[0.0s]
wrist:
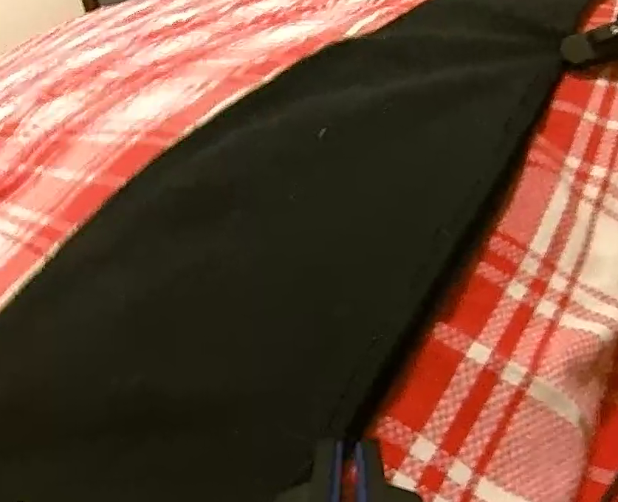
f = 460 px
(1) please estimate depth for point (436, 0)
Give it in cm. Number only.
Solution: 31.1
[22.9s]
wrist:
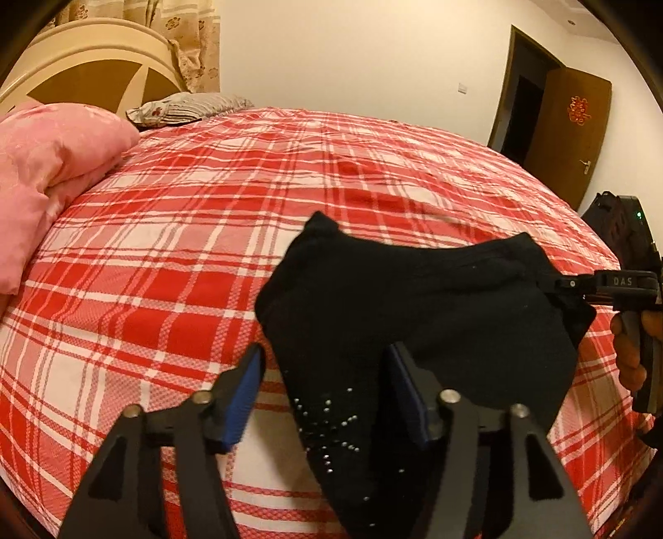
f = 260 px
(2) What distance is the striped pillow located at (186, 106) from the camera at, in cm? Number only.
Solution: 68.4
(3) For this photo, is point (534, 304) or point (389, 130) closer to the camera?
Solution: point (534, 304)
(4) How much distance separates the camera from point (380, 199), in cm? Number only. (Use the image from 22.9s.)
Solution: 29.9
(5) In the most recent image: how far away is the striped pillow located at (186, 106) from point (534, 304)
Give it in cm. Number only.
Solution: 111.0
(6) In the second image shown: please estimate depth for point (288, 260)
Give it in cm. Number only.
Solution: 11.8
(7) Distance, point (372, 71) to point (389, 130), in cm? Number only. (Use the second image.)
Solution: 133.8
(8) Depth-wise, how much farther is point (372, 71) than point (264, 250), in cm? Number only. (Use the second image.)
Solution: 129.3
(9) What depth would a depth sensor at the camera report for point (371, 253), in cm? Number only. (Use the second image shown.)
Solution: 13.2
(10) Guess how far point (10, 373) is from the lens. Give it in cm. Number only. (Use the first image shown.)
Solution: 13.9
